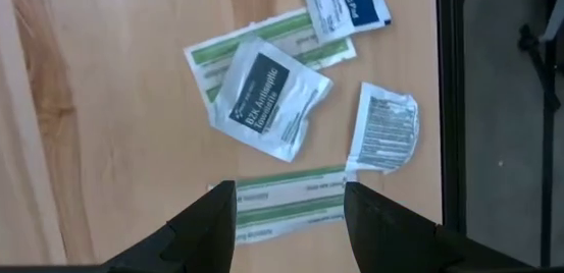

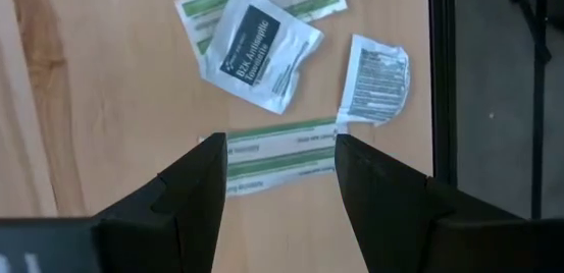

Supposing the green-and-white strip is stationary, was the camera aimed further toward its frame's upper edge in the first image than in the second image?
yes

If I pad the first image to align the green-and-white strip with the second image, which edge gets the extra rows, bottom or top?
bottom

